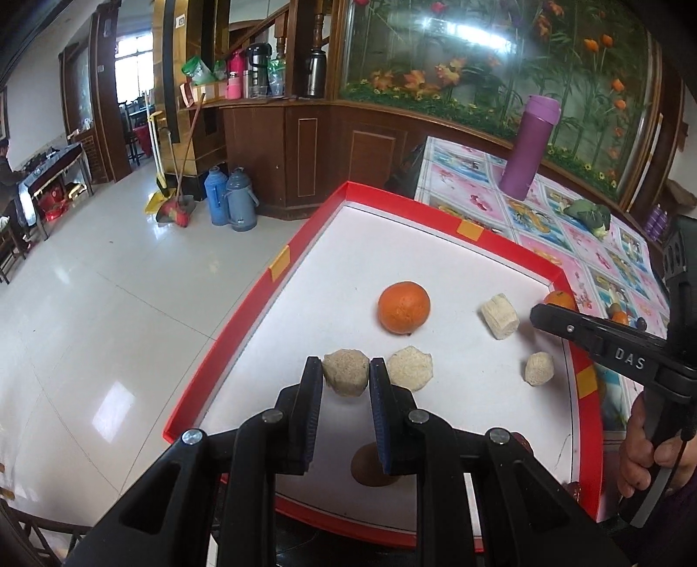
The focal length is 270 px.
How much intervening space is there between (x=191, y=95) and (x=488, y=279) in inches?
75.50

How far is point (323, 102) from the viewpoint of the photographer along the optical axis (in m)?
1.134

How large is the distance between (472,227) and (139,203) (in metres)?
2.591

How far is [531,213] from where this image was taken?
1.289ft

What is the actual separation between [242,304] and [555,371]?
245mm

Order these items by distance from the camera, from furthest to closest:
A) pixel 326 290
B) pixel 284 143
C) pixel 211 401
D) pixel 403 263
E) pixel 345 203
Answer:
pixel 284 143
pixel 345 203
pixel 403 263
pixel 326 290
pixel 211 401

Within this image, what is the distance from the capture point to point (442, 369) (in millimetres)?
161

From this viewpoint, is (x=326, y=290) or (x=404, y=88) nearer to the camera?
(x=326, y=290)

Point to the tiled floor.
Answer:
(109, 305)

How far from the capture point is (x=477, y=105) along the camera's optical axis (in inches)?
39.31

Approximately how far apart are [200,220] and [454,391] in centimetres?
187.0

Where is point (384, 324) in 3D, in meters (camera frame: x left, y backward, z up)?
(-0.024, -0.163, -0.018)

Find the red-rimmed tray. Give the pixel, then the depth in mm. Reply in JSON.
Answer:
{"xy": [305, 226], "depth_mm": 195}

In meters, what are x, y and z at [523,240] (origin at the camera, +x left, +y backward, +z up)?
(-0.253, -0.316, 0.079)

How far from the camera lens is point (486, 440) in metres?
0.061

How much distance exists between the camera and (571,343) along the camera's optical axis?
0.183 metres

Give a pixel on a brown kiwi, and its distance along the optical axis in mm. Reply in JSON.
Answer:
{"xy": [372, 467], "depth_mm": 104}

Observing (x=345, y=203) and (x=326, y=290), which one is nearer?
(x=326, y=290)

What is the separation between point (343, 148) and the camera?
1323 millimetres

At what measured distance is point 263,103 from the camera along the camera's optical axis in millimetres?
1080
